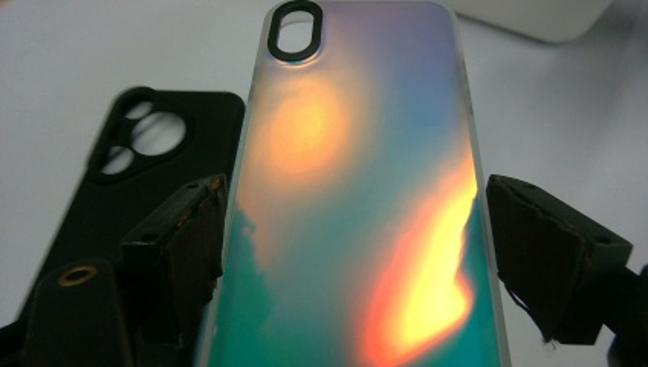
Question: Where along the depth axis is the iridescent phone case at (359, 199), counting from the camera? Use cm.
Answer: Approx. 8.5 cm.

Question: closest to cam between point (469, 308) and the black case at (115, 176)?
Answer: Point (469, 308).

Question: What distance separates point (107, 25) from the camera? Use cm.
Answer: Approx. 23.9 cm.

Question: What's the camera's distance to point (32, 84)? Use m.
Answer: Approx. 0.215 m.

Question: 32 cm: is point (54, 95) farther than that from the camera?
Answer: No.

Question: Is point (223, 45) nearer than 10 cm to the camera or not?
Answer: No.

